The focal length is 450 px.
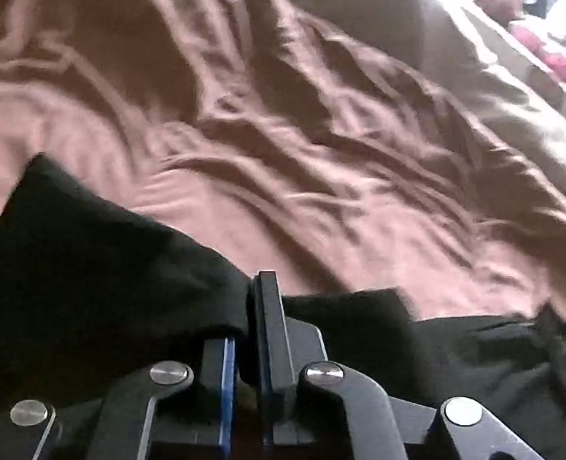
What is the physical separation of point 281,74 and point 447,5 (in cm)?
56.1

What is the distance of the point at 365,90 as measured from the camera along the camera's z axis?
62.6cm

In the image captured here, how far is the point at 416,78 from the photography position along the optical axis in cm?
67.4

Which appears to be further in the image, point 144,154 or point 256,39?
point 256,39

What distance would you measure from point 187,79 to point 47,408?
16.03 inches

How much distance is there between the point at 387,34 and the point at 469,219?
0.383 metres

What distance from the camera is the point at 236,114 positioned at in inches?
17.80

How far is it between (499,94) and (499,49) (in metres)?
0.541

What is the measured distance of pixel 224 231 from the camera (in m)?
0.356

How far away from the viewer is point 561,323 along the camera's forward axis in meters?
0.513

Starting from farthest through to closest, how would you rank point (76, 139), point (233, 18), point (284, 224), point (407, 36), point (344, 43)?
1. point (407, 36)
2. point (344, 43)
3. point (233, 18)
4. point (284, 224)
5. point (76, 139)

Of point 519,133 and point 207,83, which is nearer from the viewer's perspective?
point 207,83

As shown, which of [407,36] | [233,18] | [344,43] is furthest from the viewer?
[407,36]

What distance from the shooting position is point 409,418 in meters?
0.076

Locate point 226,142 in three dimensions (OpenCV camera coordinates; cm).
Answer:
(-5.5, -8.6, 43.1)

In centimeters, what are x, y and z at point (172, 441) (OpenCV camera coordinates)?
(-1.8, 3.6, 6.9)

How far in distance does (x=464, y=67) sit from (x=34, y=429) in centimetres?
96.5

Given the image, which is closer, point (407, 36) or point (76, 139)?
point (76, 139)

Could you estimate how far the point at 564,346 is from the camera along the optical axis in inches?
18.96

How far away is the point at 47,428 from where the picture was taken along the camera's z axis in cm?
6.3

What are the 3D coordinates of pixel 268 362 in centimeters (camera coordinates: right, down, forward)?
(-0.3, 2.8, 9.0)

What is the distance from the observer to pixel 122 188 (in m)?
0.326

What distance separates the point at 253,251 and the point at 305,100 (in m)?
0.244
